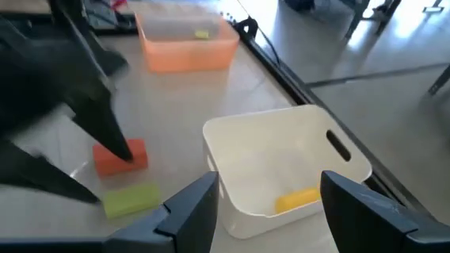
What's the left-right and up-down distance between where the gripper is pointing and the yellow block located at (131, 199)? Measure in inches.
Left: 5.9 inches and down: 4.4 inches.
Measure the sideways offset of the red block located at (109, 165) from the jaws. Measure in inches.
Left: 7.4 inches.
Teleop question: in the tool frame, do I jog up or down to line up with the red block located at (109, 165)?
Down.
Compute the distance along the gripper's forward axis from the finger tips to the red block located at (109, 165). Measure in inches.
7.6 inches.
